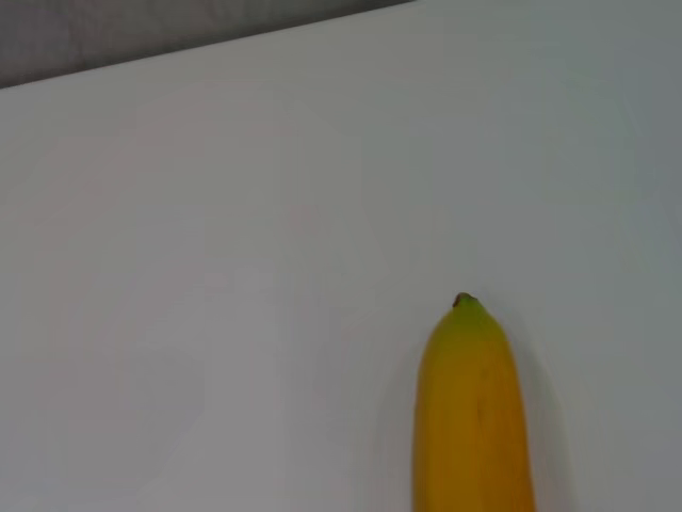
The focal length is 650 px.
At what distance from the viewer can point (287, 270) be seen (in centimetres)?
27.9

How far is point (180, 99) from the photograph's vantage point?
1.235 feet

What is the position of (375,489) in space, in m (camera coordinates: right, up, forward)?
(0.014, -0.075, 0.214)

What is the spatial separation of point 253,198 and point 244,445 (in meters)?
0.124

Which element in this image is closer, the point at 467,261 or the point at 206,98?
the point at 467,261

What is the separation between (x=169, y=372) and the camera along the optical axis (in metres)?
0.255

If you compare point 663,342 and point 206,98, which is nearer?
point 663,342

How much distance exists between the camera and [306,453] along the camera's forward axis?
0.738ft

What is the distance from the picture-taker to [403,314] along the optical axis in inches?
9.97

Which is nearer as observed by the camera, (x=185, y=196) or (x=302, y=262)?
(x=302, y=262)

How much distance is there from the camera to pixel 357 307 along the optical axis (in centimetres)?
26.0

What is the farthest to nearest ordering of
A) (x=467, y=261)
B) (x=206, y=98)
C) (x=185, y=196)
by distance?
(x=206, y=98), (x=185, y=196), (x=467, y=261)

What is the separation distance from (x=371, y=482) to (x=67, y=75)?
0.325 m

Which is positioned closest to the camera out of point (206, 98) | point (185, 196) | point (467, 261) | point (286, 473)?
point (286, 473)

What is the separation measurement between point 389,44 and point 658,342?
22.1 centimetres

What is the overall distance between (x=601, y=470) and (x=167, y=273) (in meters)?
0.188

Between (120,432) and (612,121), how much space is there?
25.3cm

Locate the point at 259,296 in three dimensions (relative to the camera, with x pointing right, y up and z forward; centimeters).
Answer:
(-3.1, -1.6, 27.2)

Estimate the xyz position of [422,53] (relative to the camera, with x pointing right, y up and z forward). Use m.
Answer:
(0.049, 0.113, 0.359)

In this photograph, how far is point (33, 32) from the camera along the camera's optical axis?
1.292 feet

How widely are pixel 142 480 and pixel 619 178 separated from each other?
226 millimetres

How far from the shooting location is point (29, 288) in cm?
29.6

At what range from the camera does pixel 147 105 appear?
1.239 feet
